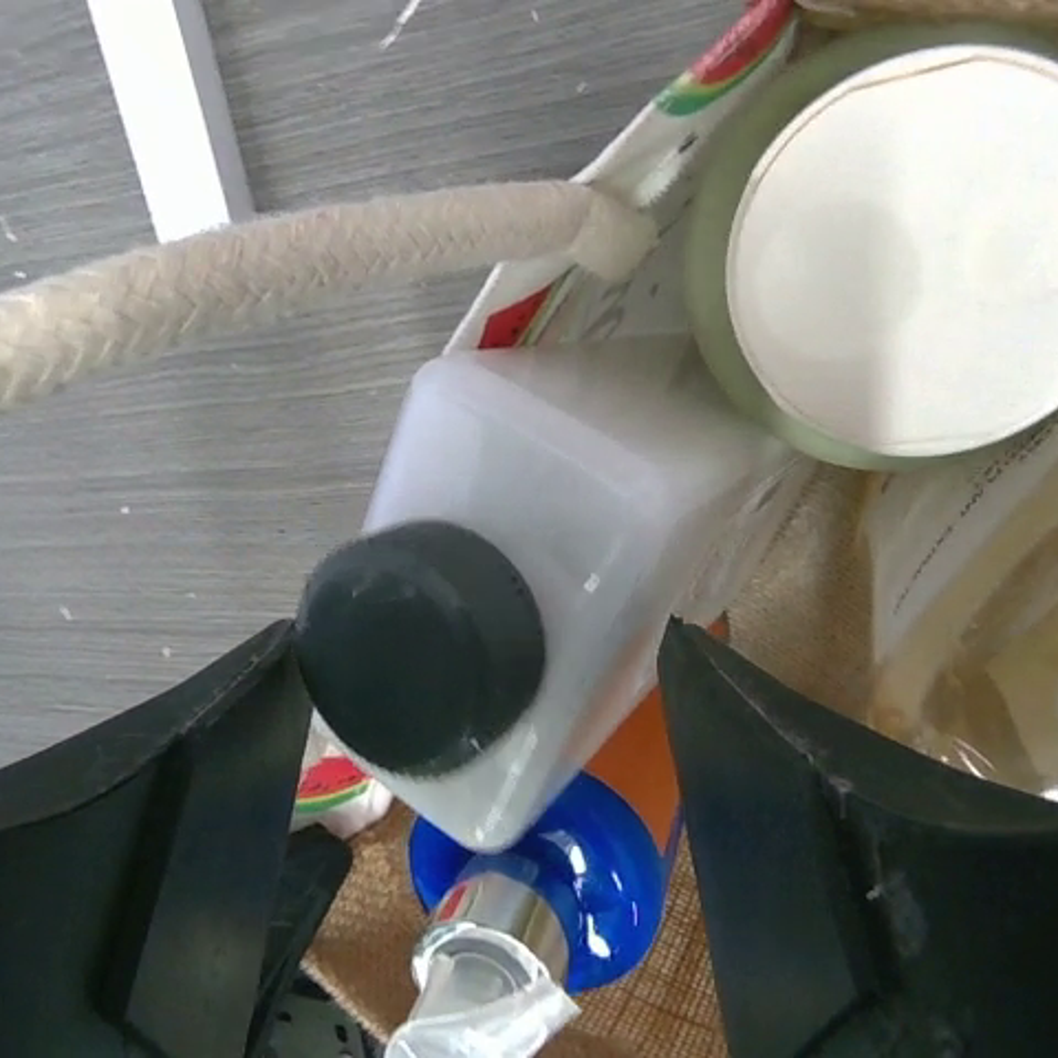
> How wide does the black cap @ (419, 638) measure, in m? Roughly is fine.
0.04m
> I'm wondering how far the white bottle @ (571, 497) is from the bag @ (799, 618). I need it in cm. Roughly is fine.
18cm
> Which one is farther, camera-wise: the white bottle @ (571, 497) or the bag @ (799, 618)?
the bag
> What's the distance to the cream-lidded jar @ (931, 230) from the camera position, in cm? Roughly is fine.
10cm
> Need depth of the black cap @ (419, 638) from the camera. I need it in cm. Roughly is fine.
12cm
